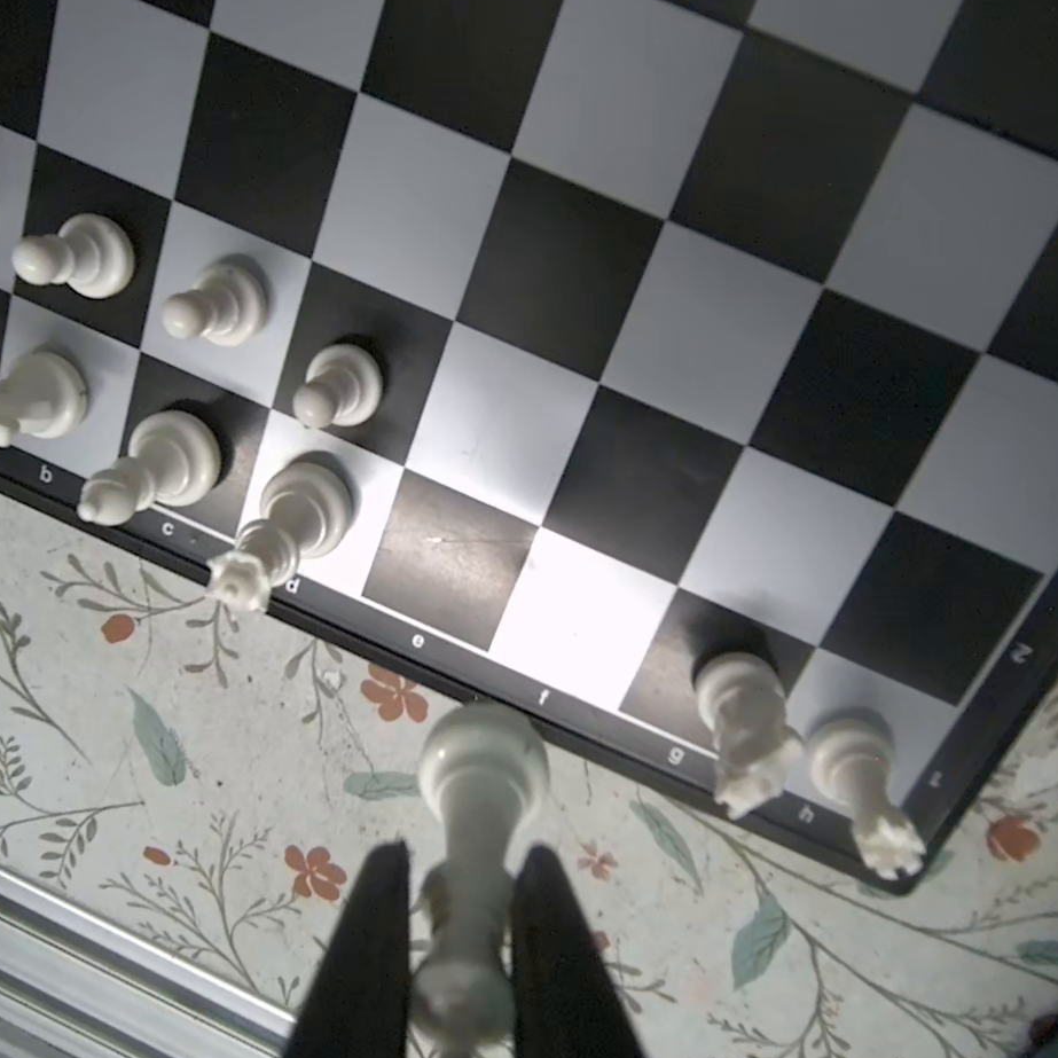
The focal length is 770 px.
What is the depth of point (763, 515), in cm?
15.8
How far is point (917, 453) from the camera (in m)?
0.151
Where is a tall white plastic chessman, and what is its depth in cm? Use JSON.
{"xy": [486, 770], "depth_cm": 11.0}
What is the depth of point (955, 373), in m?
0.146
